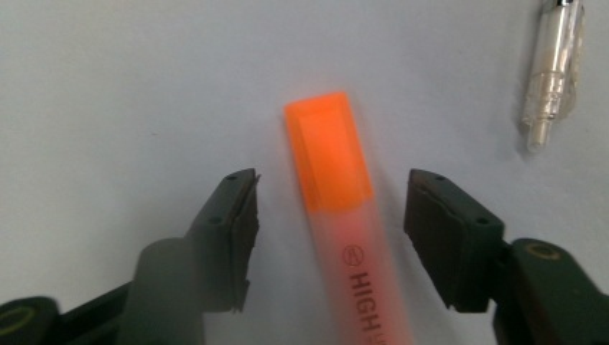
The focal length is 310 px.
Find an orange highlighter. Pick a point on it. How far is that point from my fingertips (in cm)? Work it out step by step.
Where the fingertips would meet: pixel (328, 190), depth ≈ 11.2 cm
Orange highlighter: pixel (349, 240), depth ≈ 10.6 cm
Ahead = object depth - fingertip depth = 10.6 - 11.2 = -0.6 cm
Right of the fingertips ≈ 0.7 cm
Down from the fingertips ≈ 1.7 cm
Straight-line distance = sqrt(ahead^2 + right^2 + down^2) = sqrt((-0.6)^2 + 0.7^2 + 1.7^2) = 1.9 cm
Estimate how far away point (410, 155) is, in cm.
12.3
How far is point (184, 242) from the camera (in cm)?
6.7
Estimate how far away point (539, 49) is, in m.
0.120
